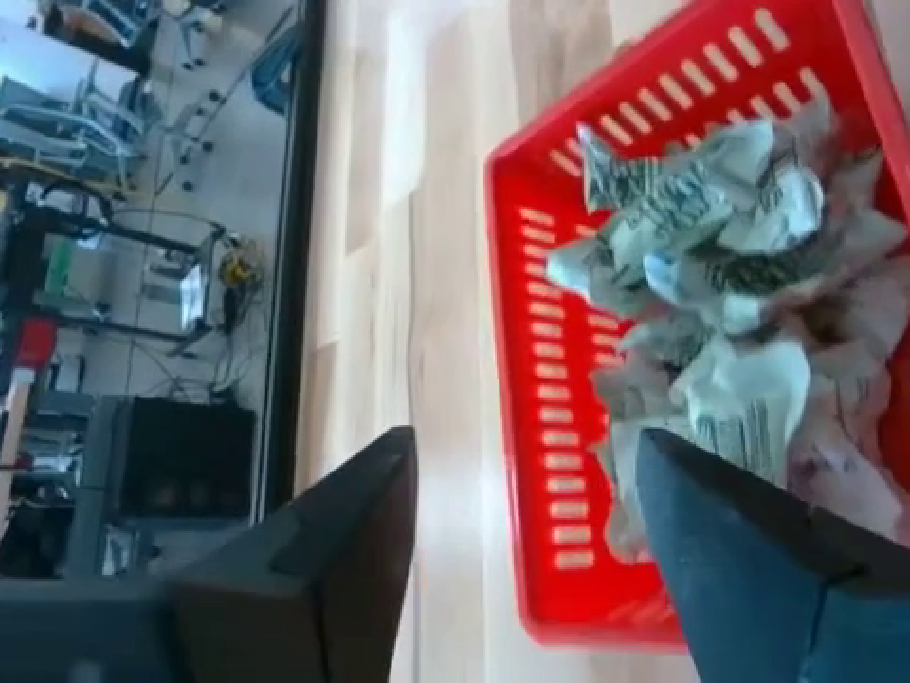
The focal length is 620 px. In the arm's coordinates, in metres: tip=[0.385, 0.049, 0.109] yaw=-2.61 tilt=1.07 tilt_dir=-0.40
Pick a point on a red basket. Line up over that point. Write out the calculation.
Red basket: pixel (740, 59)
Where the gripper would land: (777, 517)
Gap right in the image ≈ 0.035 m (measured parallel to the ground, though from here the point appears left of the landing spot)
Gap up in the image ≈ 0.111 m
Image right, in the arm's axes = (cos(yaw), sin(yaw)) = (cos(-2.61), sin(-2.61)) = (-0.862, -0.507)
Image up, in the arm's axes = (-sin(yaw), cos(yaw)) = (0.507, -0.862)
Move = gap right × image right + gap up × image up = 0.035 × (-0.862, -0.507) + 0.111 × (0.507, -0.862) = (0.026, -0.113) m
Goal = tip + move = (0.385, 0.049) + (0.026, -0.113) = (0.411, -0.064) m
Distance to move = √(0.026² + (-0.113)²) = 0.116 m
Lined up already (within 0.02 m)? 0.116 ≥ 0.02, so no
